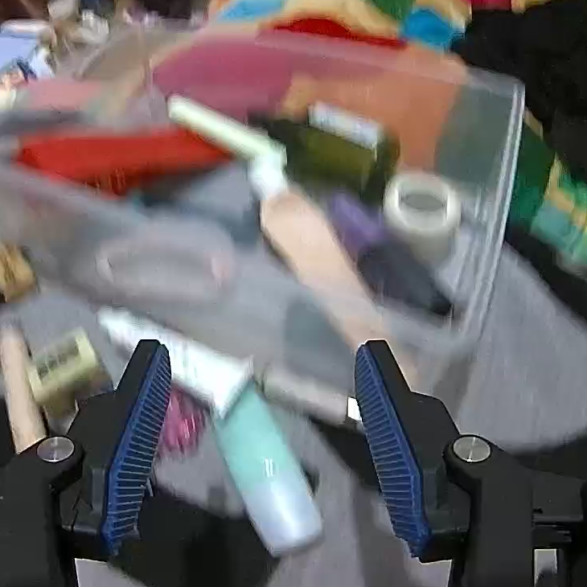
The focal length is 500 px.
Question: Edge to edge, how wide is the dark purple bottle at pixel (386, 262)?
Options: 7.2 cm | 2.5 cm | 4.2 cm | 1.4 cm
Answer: 2.5 cm

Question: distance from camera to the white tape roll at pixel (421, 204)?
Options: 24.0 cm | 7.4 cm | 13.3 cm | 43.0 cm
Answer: 24.0 cm

